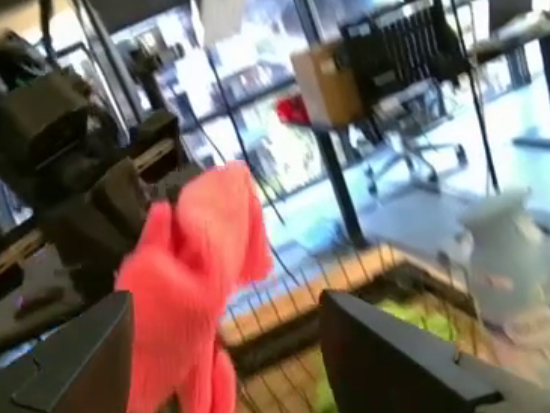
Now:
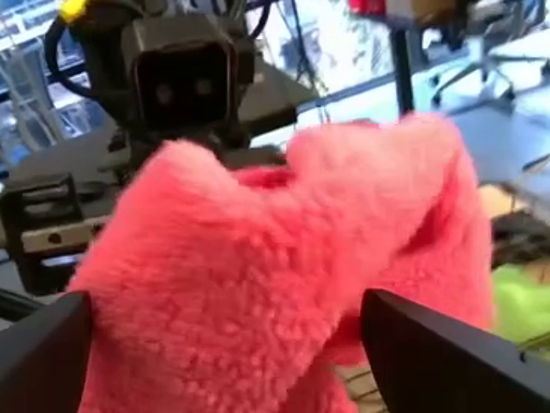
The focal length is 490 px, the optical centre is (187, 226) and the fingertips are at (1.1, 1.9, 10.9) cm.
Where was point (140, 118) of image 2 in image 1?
[35, 195]
